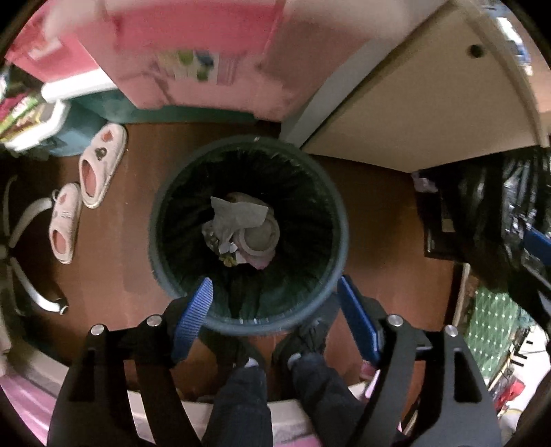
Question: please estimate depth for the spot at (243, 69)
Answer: about 5.8 inches

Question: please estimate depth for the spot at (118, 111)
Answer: about 15.6 inches

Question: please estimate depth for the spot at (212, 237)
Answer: about 19.6 inches

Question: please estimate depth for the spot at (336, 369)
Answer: about 23.9 inches

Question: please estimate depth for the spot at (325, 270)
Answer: about 11.8 inches

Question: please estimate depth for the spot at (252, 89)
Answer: about 7.1 inches

